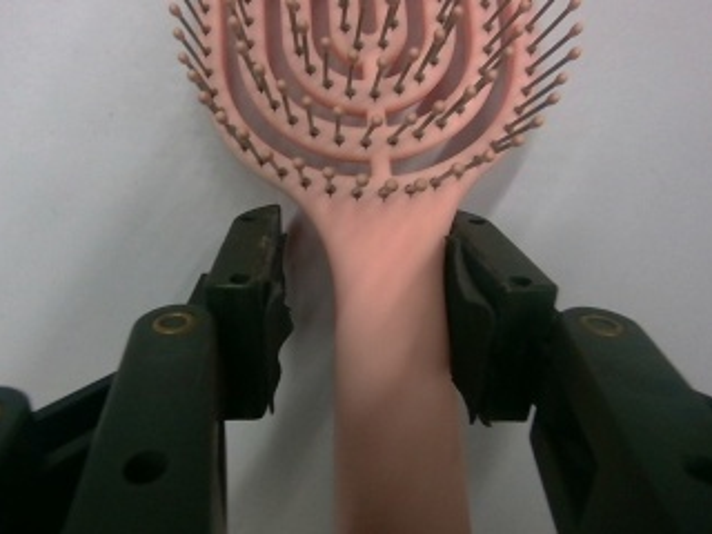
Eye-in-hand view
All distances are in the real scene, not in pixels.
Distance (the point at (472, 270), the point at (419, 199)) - 1.6 centimetres.
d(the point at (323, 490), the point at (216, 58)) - 9.7 centimetres.
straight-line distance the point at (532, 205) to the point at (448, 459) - 6.3 centimetres.
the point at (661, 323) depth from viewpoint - 12.2 centimetres.
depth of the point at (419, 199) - 8.9 centimetres.
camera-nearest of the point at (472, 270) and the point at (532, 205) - The point at (472, 270).
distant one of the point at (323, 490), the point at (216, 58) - The point at (323, 490).
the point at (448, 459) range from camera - 8.5 centimetres.
